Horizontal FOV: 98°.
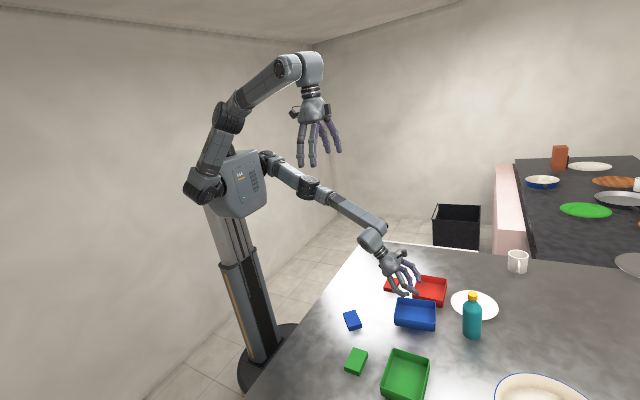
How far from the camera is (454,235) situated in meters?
2.792

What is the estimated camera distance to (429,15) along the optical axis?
9.899 feet

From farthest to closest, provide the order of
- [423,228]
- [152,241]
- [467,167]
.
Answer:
1. [423,228]
2. [467,167]
3. [152,241]

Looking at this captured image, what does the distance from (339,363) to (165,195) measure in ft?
5.854

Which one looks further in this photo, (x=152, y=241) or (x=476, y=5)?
(x=476, y=5)

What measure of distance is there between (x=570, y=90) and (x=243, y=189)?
325.6cm

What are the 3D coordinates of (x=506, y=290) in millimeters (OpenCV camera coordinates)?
(835, 405, 1249)

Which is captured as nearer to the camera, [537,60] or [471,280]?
[471,280]

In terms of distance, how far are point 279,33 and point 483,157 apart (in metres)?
2.668

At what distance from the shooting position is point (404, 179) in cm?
384.4

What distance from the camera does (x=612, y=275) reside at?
1.229m

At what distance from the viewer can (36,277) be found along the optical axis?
1.536 meters

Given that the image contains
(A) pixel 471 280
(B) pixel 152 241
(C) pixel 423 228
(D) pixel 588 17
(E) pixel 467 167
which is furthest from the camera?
(C) pixel 423 228

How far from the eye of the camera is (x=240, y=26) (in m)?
2.419

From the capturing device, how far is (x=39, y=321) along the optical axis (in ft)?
5.096

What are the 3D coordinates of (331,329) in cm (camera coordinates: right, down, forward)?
(5.0, 55.9, 120.5)

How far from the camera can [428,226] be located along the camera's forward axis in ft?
12.267

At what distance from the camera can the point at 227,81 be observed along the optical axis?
2.596m

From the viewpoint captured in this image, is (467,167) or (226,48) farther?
(467,167)

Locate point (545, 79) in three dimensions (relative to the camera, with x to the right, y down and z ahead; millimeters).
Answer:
(2227, -1190, 2755)

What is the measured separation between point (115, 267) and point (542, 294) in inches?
95.05

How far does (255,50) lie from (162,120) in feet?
4.397

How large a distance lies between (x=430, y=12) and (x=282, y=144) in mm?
2150
